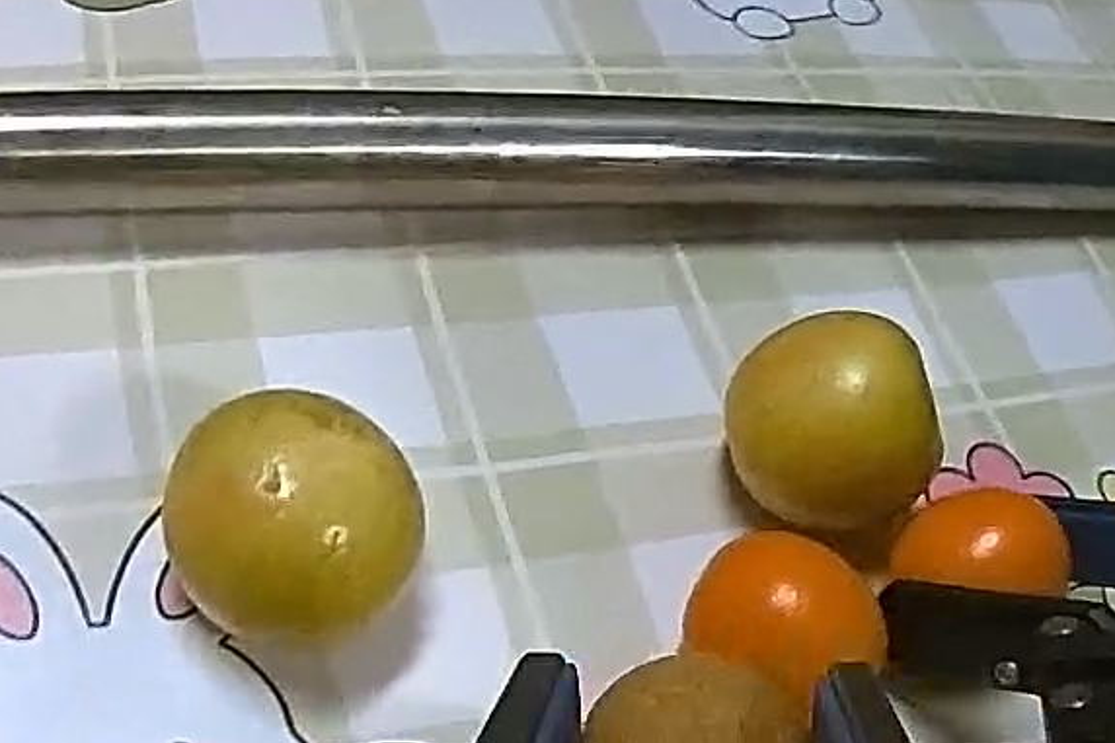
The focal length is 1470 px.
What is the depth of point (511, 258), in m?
0.345
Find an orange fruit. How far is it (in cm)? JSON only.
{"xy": [774, 607], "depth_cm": 26.2}
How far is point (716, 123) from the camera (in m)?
0.362
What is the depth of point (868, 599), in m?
0.273
